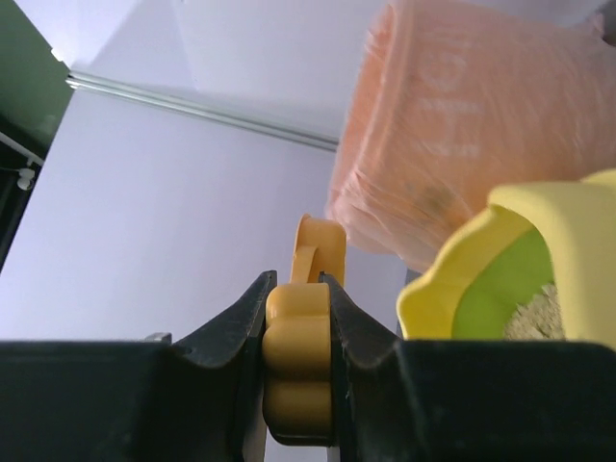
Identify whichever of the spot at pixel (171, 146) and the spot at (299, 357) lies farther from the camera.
The spot at pixel (171, 146).
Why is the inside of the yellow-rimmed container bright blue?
It's green inside, not blue.
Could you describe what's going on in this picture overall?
A black gripper with orange-yellow pads reaches up from the bottom of a tilted view. To the right are a translucent pinkish-orange bag and a yellow and green container with pale grains inside. Large smooth white panels fill much of the background, with a dark green area in the upper left corner.
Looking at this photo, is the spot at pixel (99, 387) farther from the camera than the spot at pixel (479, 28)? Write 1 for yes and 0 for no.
0
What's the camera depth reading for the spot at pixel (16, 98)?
206.0 cm or so.
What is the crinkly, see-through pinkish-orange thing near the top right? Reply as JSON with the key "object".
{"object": "plastic bag"}
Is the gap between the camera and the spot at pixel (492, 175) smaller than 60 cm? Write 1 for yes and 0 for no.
1
